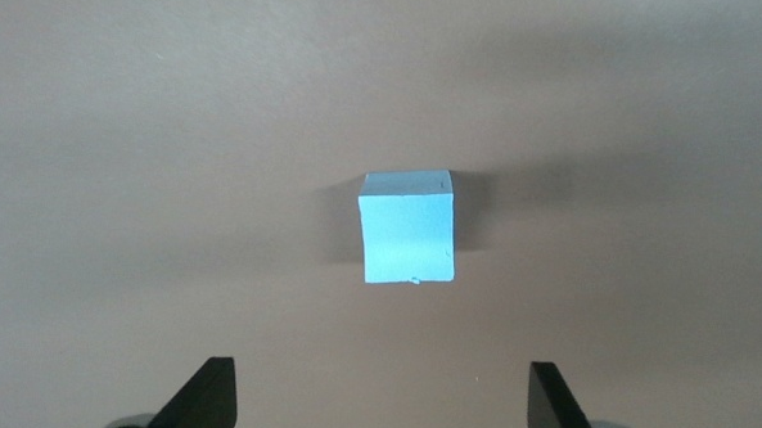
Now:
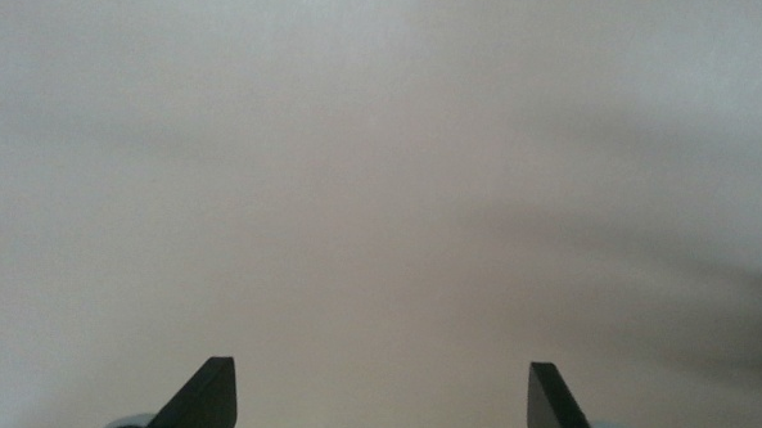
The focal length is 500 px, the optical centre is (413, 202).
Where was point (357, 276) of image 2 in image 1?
[363, 385]
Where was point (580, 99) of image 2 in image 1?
[581, 59]
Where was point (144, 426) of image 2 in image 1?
on the gripper
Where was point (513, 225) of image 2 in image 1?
[544, 257]
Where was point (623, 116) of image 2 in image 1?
[650, 61]
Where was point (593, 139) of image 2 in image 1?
[617, 107]
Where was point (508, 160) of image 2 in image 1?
[509, 173]
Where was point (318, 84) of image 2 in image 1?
[218, 158]
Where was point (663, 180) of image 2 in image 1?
[732, 130]
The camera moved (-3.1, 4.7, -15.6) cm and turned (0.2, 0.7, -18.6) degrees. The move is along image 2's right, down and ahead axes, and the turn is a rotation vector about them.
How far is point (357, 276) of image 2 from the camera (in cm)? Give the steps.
Same point in image 1: (363, 385)
Lens distortion: small
Without the rotation = (363, 385) rotated by (-0.2, -0.7, 18.6) degrees = (301, 361)
Parallax in y = 361 − 276 = 85 px
Pixels from centre = 361 − 202 = 159 px
Depth = (focal length × move down − pixels from centre × move ahead) ÷ parallax = (500 × 4.7 − 159 × (-15.6)) ÷ 85 = (2350 − (-2480.4)) ÷ 85 = 4830.4 ÷ 85 = 56.8 cm
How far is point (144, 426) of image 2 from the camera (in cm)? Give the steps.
Same point in image 1: it moves with the camera, so can't triangulate
Estimated depth ≈ 11.4 cm
